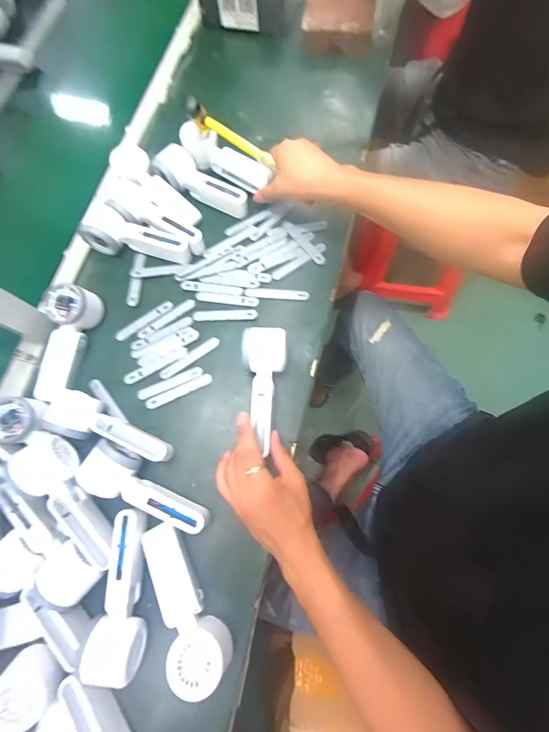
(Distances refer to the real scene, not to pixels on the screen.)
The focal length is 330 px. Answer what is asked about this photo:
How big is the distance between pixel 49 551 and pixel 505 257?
24.10 inches

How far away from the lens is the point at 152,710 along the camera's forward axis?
1.213ft

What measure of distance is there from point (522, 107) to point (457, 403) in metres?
0.57

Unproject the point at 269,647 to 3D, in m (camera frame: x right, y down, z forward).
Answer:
(-0.011, 0.638, 0.758)

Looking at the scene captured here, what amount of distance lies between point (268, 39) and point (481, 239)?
0.65m

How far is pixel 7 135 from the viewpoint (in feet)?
3.90

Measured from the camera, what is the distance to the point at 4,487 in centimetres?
40.8

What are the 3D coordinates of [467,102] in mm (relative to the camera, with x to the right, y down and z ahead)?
(374, -511, 647)

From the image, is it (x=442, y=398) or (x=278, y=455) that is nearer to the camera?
(x=278, y=455)

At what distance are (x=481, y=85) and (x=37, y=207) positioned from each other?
4.987 feet

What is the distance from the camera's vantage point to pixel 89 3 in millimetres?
1026

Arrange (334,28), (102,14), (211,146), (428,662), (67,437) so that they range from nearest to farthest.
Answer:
1. (428,662)
2. (67,437)
3. (211,146)
4. (334,28)
5. (102,14)

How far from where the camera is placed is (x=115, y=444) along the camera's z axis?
0.42 metres

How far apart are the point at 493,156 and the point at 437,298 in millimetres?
464

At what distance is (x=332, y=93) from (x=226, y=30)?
301 millimetres

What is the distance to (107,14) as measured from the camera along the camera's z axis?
41.44 inches

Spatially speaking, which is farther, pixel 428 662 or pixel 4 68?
pixel 4 68

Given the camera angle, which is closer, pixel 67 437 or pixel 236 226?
pixel 67 437

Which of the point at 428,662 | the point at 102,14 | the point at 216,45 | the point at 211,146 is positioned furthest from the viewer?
the point at 102,14

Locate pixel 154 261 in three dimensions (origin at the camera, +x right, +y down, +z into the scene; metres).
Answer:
(-0.189, -0.166, 0.530)

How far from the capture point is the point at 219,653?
1.118 feet

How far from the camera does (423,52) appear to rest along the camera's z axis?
1186mm

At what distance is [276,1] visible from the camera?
62.9 centimetres
